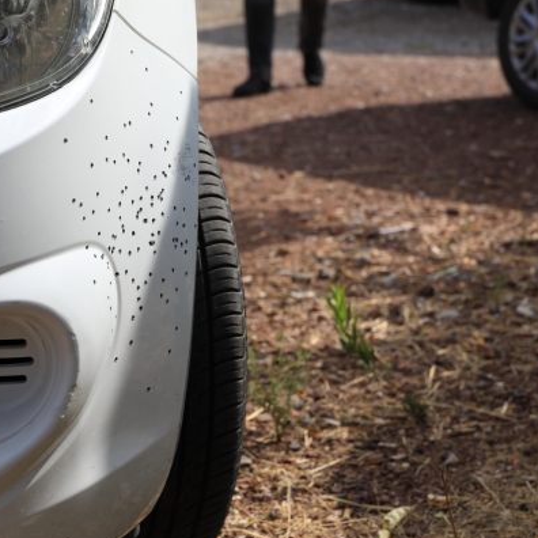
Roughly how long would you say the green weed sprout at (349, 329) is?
0.13m

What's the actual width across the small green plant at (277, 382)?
0.07m

